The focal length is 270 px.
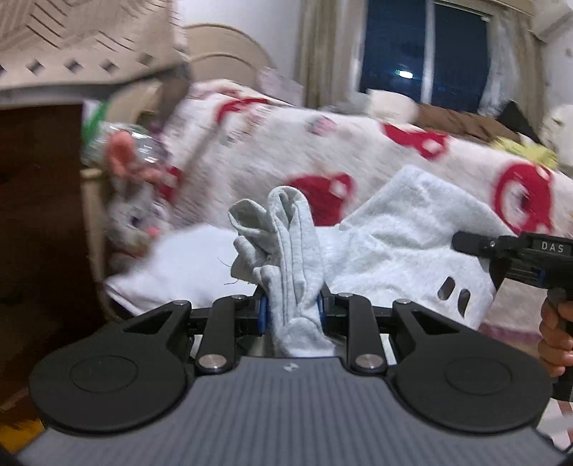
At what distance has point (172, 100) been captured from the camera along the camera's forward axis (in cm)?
79.9

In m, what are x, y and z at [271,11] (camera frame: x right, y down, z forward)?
(-0.131, -1.585, 1.567)

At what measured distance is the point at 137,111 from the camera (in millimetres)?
852

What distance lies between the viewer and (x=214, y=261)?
0.385m

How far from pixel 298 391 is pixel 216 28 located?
1433mm

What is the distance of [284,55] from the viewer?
1942 millimetres

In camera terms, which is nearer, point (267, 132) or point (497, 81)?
point (267, 132)

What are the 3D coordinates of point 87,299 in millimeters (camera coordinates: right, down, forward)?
(-390, 150, 397)

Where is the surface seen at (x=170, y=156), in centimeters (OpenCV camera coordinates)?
(-34.1, -18.9, 70.8)

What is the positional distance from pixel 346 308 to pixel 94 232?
0.724 m

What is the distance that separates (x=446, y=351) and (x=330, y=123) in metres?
0.651

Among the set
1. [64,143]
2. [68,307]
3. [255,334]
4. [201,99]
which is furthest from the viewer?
[201,99]

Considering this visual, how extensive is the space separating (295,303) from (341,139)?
1.887 ft

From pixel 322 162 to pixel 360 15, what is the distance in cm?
229.1

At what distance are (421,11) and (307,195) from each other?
2517 mm

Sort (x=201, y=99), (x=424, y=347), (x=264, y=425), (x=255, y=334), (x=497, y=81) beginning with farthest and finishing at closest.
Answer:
(x=497, y=81) > (x=201, y=99) > (x=255, y=334) > (x=424, y=347) > (x=264, y=425)

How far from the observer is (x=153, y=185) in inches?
23.43

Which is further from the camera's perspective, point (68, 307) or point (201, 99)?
point (201, 99)

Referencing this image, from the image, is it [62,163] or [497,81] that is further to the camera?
[497,81]

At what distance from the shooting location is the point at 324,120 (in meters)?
0.649

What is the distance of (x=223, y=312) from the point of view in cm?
8.9

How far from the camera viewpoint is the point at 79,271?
1.216ft

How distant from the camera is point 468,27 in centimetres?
160.1
